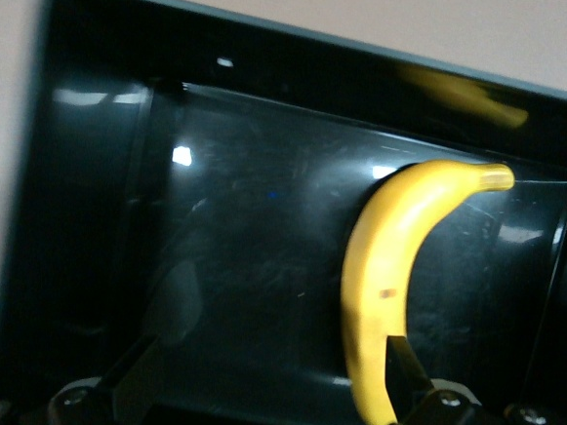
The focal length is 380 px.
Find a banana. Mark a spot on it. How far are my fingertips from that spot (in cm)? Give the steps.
Where the fingertips would meet: at (274, 357), depth ≈ 16.4 cm
Banana: at (417, 198), depth ≈ 22.0 cm
Ahead = object depth − fingertip depth = 22.0 − 16.4 = 5.6 cm
Right of the fingertips ≈ 8.0 cm
Down from the fingertips ≈ -7.2 cm
Distance = √(ahead² + right² + down²) = √(5.6² + 8.0² + (-7.2)²) = 12.1 cm
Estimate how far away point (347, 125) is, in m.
0.249
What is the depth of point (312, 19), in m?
0.244
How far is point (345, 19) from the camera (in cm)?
24.5
